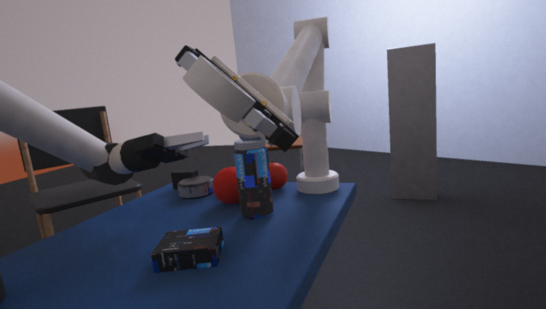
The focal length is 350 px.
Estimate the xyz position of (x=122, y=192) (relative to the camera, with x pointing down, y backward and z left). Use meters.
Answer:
(0.176, -1.615, 0.703)

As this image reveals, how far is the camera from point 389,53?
2.277 m

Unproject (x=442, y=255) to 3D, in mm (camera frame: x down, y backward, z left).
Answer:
(479, -1641, -803)

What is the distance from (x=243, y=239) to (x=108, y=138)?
5.366 ft

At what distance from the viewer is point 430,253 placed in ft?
5.477

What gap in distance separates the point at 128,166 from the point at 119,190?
1.011m

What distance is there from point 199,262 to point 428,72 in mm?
2171

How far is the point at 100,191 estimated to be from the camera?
1.608 m

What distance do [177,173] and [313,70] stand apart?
1.401 feet

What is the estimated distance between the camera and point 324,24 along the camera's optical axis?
781 mm

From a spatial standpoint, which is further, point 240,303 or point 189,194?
point 189,194

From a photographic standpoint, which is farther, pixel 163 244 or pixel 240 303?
pixel 163 244

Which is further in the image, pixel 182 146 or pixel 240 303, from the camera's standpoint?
pixel 182 146

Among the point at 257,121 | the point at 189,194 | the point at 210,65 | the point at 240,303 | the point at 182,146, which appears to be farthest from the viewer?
the point at 189,194

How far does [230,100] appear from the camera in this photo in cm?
21.7

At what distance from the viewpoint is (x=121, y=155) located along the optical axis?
0.695 meters

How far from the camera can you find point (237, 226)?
0.606 m

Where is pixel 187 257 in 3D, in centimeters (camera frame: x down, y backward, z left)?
(13.8, -46.6, 11.5)

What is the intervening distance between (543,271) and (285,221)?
1.421 meters

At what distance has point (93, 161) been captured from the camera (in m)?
0.679

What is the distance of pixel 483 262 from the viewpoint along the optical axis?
154.6 cm

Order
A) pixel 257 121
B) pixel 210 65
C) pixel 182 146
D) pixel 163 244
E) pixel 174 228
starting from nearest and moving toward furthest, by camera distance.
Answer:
pixel 210 65 < pixel 257 121 < pixel 163 244 < pixel 174 228 < pixel 182 146

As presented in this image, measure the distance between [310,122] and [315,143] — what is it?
0.046 metres
